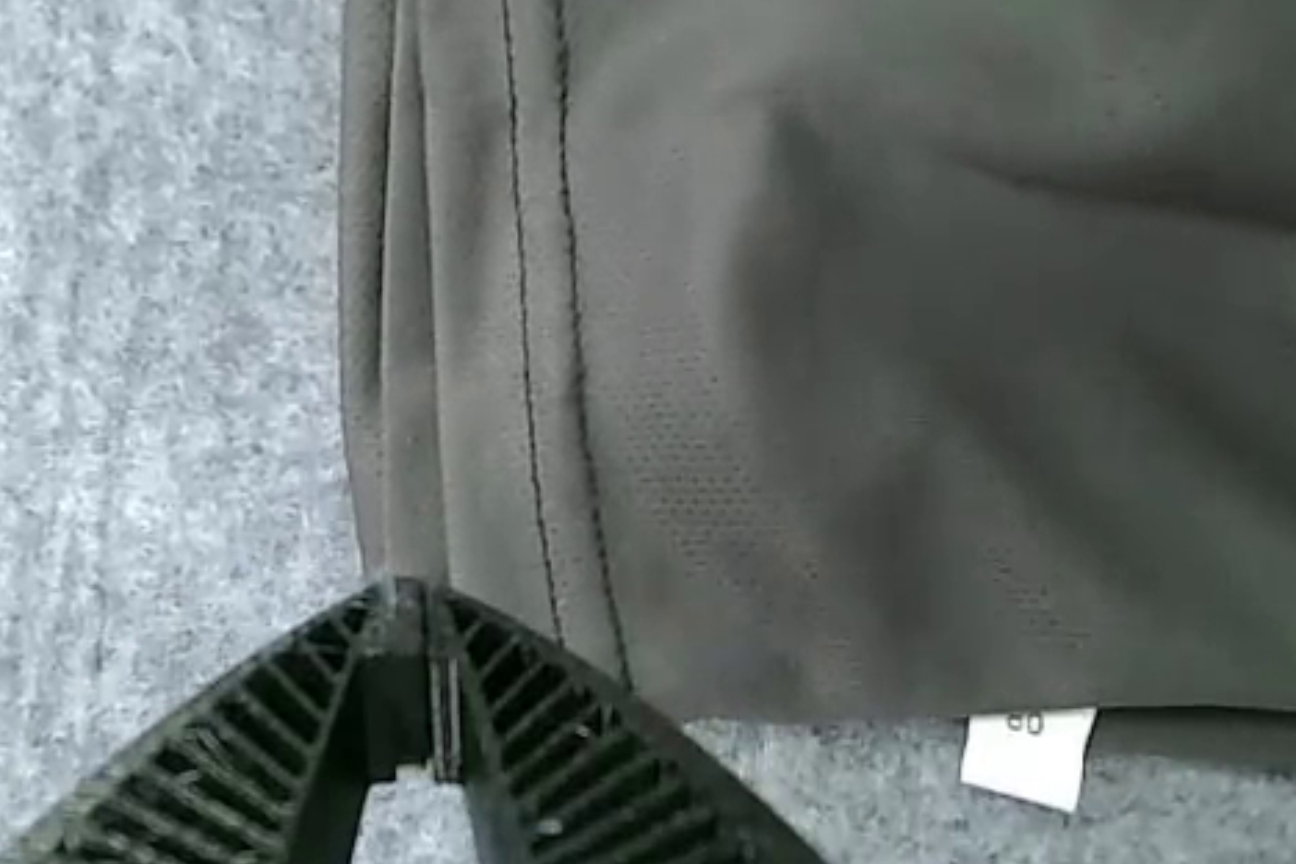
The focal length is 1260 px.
[INFO] the small white tag seen at (x=1028, y=754) width, estimated: 1.5 cm.
[INFO] the small white tag seen at (x=1028, y=754) depth (from camera): 16.2 cm.
